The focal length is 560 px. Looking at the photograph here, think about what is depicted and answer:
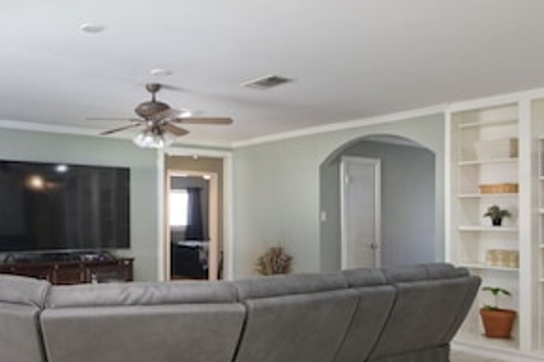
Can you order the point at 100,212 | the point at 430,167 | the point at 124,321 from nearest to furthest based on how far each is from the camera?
the point at 124,321 → the point at 100,212 → the point at 430,167

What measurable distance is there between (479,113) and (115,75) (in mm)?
3581

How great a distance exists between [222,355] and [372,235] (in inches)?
221

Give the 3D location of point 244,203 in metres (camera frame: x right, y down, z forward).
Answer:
(-0.43, 0.33, 8.14)

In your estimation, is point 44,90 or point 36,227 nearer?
point 44,90

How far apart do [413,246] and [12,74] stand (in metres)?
6.29

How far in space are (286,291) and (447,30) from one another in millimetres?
1905

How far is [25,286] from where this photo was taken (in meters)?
2.36

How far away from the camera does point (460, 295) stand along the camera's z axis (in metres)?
3.83

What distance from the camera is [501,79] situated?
4963 mm

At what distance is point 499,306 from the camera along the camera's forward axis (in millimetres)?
5899

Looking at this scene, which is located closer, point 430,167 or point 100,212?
point 100,212

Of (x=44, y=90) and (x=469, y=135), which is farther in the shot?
(x=469, y=135)

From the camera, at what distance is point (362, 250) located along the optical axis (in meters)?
7.81

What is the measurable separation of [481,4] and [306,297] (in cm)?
179

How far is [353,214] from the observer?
770 centimetres

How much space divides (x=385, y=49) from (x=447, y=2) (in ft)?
2.69

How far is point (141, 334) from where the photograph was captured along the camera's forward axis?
2.38 metres

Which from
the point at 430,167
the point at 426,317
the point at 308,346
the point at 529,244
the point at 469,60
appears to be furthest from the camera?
the point at 430,167

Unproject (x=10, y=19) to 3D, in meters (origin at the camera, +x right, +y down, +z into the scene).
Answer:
(-1.48, -0.91, 3.00)

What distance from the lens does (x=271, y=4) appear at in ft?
9.99

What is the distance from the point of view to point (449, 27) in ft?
11.7

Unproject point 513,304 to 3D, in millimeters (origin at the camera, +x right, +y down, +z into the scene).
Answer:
(2271, 1212, 5850)
